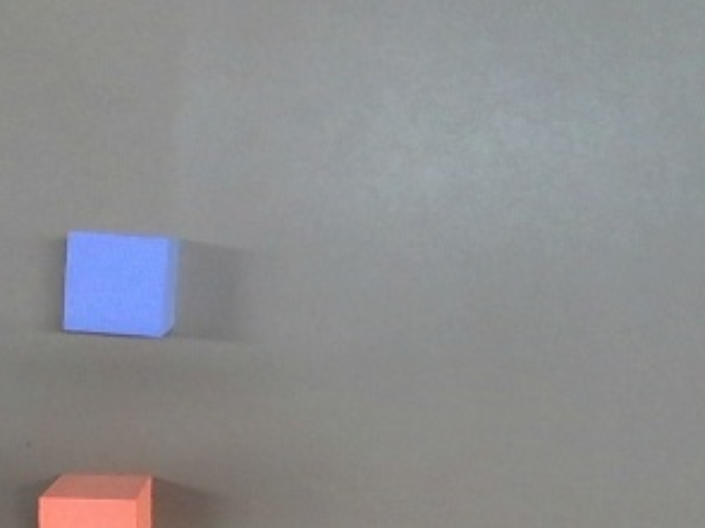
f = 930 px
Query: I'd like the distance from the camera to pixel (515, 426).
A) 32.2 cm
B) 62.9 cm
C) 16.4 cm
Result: B
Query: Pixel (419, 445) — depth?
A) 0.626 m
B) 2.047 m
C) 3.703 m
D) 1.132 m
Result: A
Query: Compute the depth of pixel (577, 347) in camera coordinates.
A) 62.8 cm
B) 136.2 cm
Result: A
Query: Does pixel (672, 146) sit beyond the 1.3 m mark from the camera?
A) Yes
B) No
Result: B
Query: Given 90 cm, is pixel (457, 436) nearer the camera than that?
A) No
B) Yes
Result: B
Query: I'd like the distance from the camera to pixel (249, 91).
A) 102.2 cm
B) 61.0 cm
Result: B
